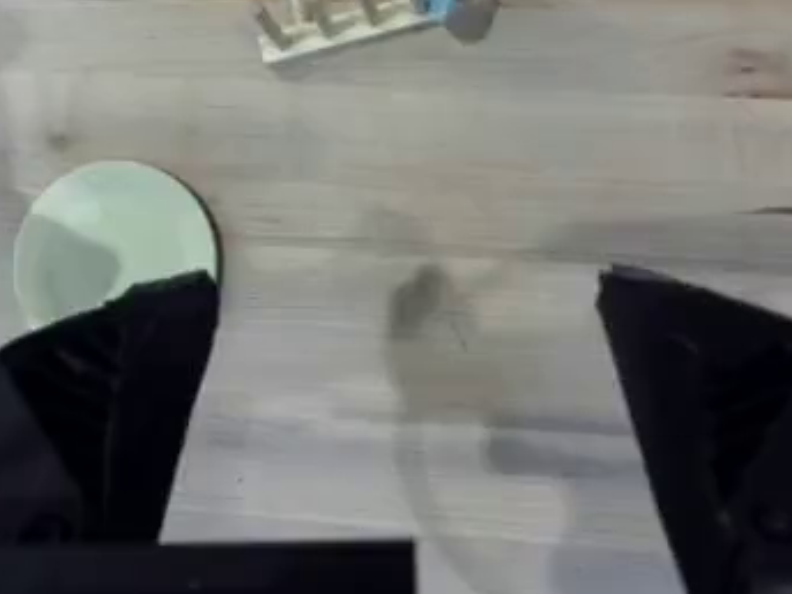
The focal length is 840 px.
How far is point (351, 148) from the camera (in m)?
0.46
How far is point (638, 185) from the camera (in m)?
0.44
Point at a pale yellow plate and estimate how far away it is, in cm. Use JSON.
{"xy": [118, 226], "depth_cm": 46.8}
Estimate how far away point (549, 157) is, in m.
0.45
